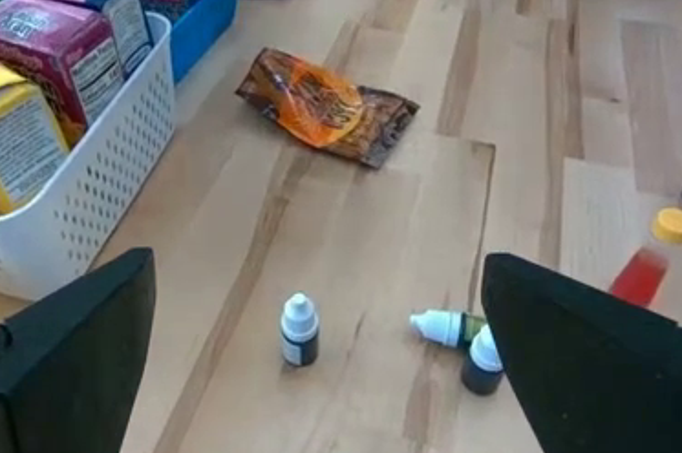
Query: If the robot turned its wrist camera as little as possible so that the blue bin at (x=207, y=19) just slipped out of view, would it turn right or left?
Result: right
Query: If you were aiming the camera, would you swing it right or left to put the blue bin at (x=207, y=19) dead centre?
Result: left
